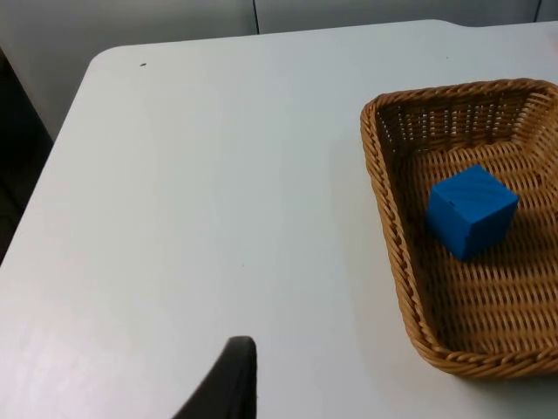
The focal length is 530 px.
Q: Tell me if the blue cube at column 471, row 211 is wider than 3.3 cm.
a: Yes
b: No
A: a: Yes
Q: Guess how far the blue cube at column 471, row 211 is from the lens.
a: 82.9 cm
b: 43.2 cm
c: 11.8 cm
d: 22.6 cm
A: b: 43.2 cm
